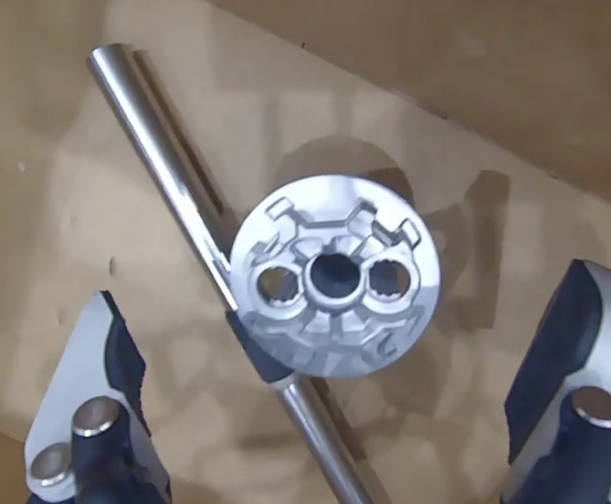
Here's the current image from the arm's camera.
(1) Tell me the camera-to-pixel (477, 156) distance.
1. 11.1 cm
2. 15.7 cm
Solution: 2
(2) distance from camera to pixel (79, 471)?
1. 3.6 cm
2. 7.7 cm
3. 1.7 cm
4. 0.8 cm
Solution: 2
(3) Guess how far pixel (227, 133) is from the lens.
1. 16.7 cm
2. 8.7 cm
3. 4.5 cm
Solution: 1
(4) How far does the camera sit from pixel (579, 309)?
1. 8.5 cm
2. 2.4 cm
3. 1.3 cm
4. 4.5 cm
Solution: 1
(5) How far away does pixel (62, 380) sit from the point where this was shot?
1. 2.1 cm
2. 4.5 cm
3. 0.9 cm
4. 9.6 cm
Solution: 4
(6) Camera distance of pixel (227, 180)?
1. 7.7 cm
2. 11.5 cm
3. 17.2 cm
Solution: 3
